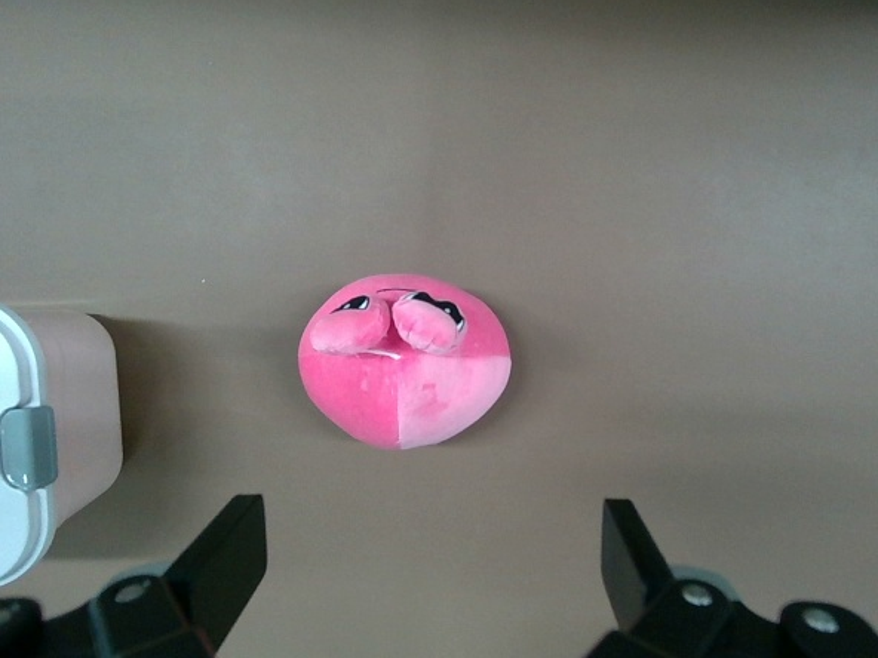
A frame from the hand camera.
Query: How far left/right must the TCP travel to sit in line with the toy @ (404,357)? (in inches)
Result: Left: 1.7 in.
Query: How far left/right must the TCP travel to sit in line with the lid? (in inches)
Result: Left: 13.0 in.
Query: How far does the arm still need to advance before the fingertips are even with the lid? (in inches)
Result: About 10.5 in.
